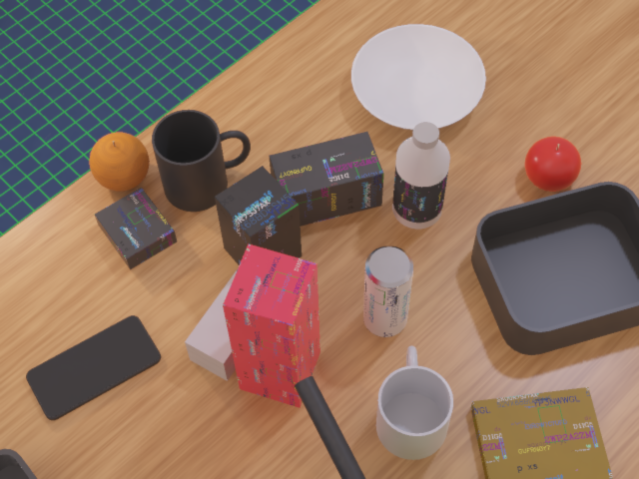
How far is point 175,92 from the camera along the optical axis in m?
2.530

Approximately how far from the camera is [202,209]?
1.391 m

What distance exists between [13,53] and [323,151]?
148.8cm

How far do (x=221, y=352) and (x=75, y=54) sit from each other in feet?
5.055

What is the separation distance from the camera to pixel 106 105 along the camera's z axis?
8.248 ft

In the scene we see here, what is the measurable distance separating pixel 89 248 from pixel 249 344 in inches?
12.78

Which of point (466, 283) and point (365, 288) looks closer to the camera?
point (365, 288)

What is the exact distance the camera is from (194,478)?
1217 mm

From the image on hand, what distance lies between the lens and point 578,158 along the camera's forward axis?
4.471 feet

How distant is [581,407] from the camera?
1230 millimetres

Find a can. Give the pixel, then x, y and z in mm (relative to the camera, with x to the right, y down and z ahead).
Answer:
(387, 290), at (75, 56, 1193)

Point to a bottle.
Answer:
[420,178]

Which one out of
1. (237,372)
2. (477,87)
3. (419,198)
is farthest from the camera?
(477,87)

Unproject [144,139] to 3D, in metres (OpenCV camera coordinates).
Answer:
(-0.233, -0.134, 1.453)

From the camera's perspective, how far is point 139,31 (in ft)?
8.613

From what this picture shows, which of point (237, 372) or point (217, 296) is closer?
point (237, 372)

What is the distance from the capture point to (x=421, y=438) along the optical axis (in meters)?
1.166

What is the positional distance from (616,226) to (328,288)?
37.1cm

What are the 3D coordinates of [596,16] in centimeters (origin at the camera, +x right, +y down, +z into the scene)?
(39.3, -31.7, 154.9)
